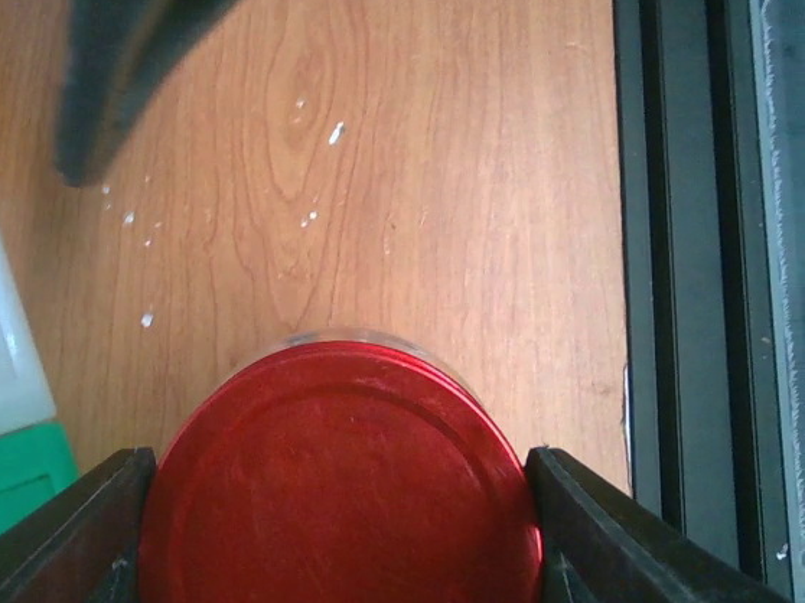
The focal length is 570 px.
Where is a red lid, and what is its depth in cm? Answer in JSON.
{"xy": [341, 488], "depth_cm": 8.5}
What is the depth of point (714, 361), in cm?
21.8
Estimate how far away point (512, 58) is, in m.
0.23
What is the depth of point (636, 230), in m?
0.23
